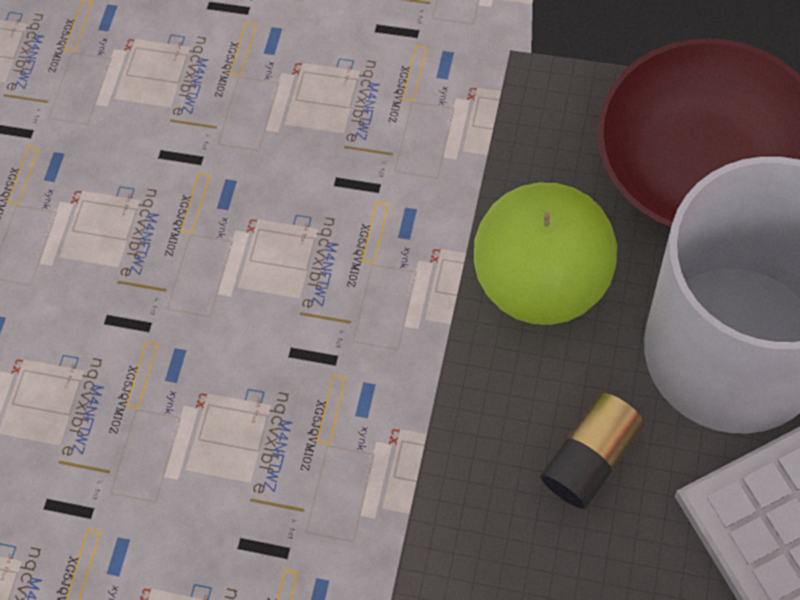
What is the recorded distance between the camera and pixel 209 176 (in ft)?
5.81

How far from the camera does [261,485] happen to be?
1591 mm

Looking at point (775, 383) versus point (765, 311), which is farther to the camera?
point (765, 311)

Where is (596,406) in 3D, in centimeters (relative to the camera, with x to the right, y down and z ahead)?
(9.3, 5.0, 60.9)

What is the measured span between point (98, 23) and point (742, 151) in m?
1.40

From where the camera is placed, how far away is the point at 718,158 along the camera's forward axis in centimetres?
67.6

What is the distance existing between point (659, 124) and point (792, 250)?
11.2 cm

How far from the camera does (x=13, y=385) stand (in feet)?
5.48

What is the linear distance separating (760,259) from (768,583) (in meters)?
0.16

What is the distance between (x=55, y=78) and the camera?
1854 mm

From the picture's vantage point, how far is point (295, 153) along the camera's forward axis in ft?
5.82

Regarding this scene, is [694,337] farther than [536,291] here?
No

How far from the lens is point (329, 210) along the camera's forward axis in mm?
1735

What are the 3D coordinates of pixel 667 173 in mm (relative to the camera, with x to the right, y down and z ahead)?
(140, -66, 675)

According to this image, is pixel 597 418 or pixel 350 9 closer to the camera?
pixel 597 418

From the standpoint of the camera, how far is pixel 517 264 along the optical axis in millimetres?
602

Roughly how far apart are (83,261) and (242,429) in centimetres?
33.1
